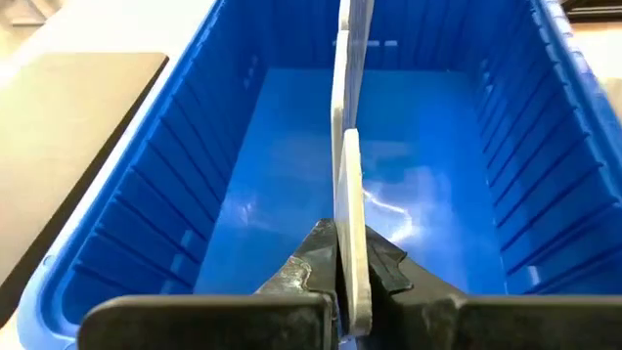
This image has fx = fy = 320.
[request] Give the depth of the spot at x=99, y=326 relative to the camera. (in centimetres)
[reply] 3.5 cm
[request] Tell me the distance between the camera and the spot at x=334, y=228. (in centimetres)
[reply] 9.4 cm
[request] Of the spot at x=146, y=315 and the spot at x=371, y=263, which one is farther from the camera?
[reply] The spot at x=371, y=263
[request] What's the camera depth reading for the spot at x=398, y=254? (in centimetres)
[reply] 7.6 cm
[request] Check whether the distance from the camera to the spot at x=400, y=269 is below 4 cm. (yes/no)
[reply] No
